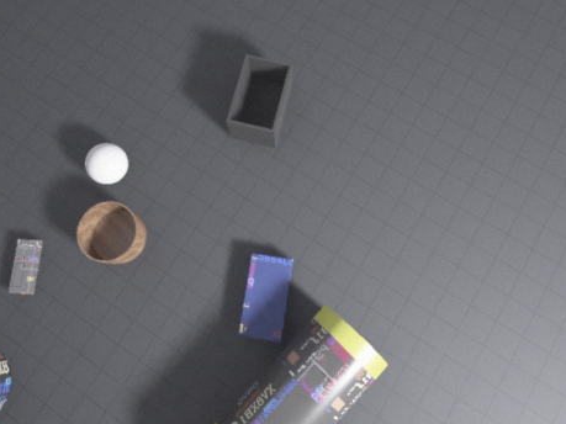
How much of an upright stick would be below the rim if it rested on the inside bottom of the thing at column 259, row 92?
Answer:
4.5 cm.
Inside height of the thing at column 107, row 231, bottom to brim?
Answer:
3.0 cm.
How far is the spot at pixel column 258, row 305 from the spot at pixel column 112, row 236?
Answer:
15.6 cm.
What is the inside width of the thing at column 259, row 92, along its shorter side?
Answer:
4.1 cm.
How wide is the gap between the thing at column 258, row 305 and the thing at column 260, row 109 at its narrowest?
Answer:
10.9 cm.
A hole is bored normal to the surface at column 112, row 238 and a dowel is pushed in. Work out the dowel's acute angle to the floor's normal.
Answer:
0 degrees.
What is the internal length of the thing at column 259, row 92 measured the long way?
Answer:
6.7 cm.
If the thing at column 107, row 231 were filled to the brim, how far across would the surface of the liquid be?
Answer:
5.3 cm.
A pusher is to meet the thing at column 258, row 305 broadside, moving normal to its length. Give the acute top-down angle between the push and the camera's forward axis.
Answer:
81 degrees.
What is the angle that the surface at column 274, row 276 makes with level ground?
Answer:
0 degrees.
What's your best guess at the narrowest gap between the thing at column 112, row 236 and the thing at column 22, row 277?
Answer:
5.0 cm.
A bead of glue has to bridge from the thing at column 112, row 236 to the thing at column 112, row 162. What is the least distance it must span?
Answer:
2.4 cm.
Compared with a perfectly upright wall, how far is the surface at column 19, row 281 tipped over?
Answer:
90 degrees.
